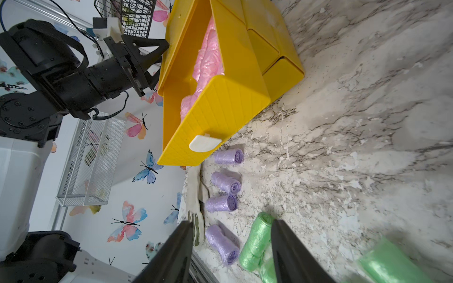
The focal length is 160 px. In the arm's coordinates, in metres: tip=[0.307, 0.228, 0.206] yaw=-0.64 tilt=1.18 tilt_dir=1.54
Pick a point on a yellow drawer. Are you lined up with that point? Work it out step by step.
Yellow drawer: at (233, 98)
Where the gripper would land, going straight down: (355, 222)
Offset right in the picture ≈ -0.011 m
Offset up in the picture ≈ 0.102 m
Picture right, in the arm's axes = (cos(yaw), sin(yaw)) = (cos(-0.64), sin(-0.64)) = (0.802, -0.597)
Picture up, in the arm's axes = (-sin(yaw), cos(yaw)) = (0.597, 0.802)
Move = offset right × picture right + offset up × picture up = -0.011 × (0.802, -0.597) + 0.102 × (0.597, 0.802) = (0.052, 0.088) m
Goal = tip + move = (0.307, 0.228) + (0.052, 0.088) = (0.359, 0.316) m
Length of the move = √(0.052² + 0.088²) = 0.102 m
Lined up (within 0.02 m)? 0.102 ≥ 0.02, so no
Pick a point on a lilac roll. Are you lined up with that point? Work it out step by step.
Lilac roll: at (227, 183)
Where the gripper would land, going straight down: (355, 222)
Offset right in the picture ≈ -0.238 m
Offset up in the picture ≈ 0.072 m
Picture right, in the arm's axes = (cos(yaw), sin(yaw)) = (cos(-0.64), sin(-0.64)) = (0.802, -0.597)
Picture up, in the arm's axes = (-sin(yaw), cos(yaw)) = (0.597, 0.802)
Move = offset right × picture right + offset up × picture up = -0.238 × (0.802, -0.597) + 0.072 × (0.597, 0.802) = (-0.148, 0.200) m
Goal = tip + move = (0.307, 0.228) + (-0.148, 0.200) = (0.159, 0.428) m
Length of the move = √((-0.148)² + 0.200²) = 0.249 m
Lined up (within 0.02 m)? 0.249 ≥ 0.02, so no
